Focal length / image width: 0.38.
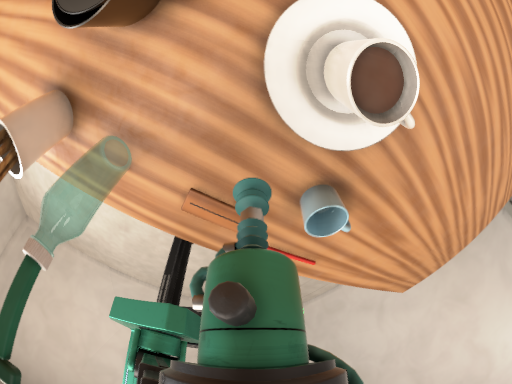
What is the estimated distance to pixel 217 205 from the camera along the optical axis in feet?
1.00

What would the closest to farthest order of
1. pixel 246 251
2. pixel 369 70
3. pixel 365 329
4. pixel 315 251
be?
pixel 246 251 → pixel 369 70 → pixel 315 251 → pixel 365 329

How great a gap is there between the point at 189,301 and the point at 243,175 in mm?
2892

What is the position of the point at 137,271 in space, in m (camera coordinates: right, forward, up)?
(-1.530, 2.071, -1.026)

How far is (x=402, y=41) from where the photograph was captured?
136mm

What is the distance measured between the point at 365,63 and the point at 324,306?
2933 mm

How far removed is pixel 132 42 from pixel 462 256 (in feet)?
7.97

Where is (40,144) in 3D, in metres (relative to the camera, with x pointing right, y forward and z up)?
(-0.287, 0.141, 0.063)

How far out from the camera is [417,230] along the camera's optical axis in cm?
39.0

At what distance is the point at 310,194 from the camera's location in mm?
280

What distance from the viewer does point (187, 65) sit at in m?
0.18

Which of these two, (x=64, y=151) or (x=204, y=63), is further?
(x=64, y=151)

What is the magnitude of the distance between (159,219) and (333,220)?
31.0cm

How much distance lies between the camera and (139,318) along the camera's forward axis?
0.45 meters

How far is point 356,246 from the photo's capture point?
40.7 cm

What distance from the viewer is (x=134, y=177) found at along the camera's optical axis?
0.906 ft

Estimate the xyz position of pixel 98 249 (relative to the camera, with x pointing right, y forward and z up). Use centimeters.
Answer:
(-194.9, 180.8, -71.2)

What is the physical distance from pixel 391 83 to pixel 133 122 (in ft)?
1.00

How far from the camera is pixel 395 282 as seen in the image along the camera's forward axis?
62.0cm

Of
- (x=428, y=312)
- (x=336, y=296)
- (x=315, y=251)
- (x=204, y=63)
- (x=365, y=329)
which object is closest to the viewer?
(x=204, y=63)

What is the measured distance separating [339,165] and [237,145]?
0.15m

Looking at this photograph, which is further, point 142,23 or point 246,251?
point 142,23
